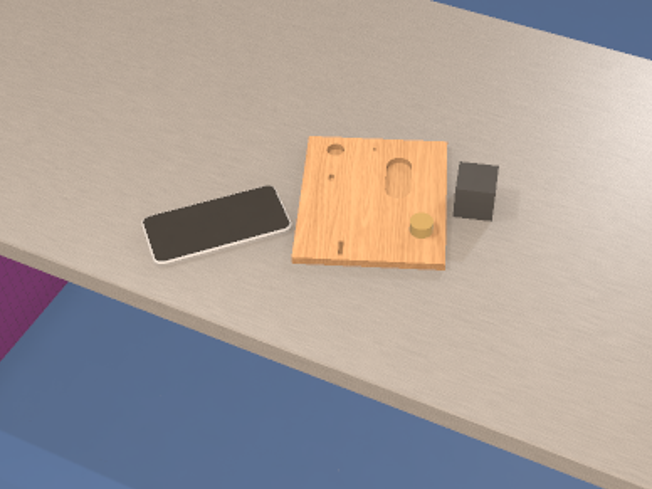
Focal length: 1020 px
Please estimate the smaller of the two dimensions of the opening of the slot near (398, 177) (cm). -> 2.8 cm
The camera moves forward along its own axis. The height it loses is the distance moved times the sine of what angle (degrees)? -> 48 deg
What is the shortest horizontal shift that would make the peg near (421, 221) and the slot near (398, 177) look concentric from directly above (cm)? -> 8.3 cm
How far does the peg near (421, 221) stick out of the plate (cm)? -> 1.4 cm
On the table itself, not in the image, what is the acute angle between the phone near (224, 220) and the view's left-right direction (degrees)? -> 19 deg
